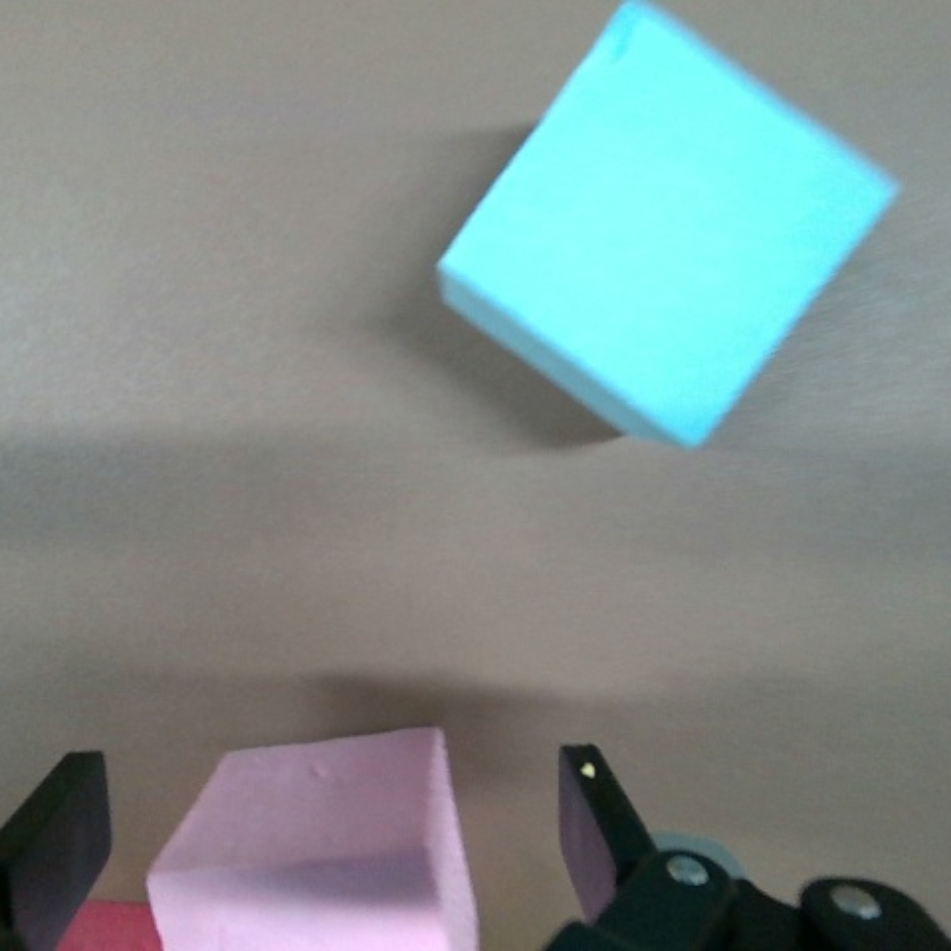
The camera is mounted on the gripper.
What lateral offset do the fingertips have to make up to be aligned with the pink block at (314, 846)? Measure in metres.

0.004m left.

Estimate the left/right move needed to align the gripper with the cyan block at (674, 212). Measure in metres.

0.064m right.

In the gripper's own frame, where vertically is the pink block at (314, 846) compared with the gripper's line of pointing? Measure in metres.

0.015m down.

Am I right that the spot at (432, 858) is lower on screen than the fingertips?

Yes.

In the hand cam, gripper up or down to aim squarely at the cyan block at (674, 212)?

Up.

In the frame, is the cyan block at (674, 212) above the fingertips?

Yes.

